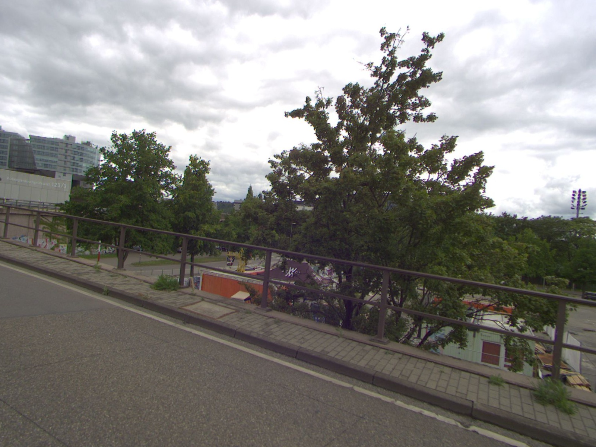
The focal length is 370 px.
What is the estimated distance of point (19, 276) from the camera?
281 inches

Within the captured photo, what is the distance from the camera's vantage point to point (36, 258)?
889 cm

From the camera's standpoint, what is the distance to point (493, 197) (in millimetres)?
6491

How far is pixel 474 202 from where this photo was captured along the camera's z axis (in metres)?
5.53

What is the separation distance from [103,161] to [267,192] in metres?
27.0

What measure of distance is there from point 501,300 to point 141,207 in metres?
30.3

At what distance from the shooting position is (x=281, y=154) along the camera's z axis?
9504mm

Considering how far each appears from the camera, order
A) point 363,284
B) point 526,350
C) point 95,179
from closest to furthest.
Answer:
point 363,284 < point 526,350 < point 95,179

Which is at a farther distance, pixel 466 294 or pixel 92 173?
pixel 92 173

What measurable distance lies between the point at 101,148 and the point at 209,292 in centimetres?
1631

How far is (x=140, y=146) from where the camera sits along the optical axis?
29988 millimetres

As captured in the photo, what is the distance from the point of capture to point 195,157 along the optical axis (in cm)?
3763

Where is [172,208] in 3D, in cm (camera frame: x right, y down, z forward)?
(-1270, -148, 3665)

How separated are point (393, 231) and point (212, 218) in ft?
112

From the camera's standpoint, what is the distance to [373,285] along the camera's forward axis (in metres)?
7.71

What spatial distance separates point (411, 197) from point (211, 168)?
1370 inches

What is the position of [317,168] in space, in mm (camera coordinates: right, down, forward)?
(480, -1288, 9081)

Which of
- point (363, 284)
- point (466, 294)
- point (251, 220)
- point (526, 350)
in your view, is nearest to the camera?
point (363, 284)

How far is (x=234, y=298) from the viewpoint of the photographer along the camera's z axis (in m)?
21.9

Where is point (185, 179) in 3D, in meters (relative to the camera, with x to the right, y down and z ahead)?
(-11.75, -4.42, 38.06)

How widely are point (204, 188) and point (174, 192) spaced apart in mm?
4043

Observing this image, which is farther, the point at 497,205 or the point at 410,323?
the point at 410,323

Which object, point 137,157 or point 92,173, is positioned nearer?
point 137,157
